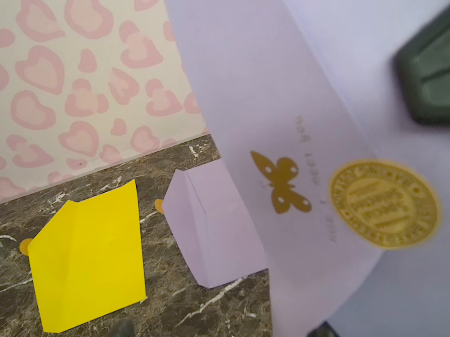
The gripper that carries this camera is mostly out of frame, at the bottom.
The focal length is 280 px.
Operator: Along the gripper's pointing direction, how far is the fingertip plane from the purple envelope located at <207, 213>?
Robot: 28.7 cm
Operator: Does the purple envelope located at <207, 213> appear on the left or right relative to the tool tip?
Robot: left
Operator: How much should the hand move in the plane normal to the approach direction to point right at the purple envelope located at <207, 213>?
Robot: left by 1.8 cm and down by 14.8 cm
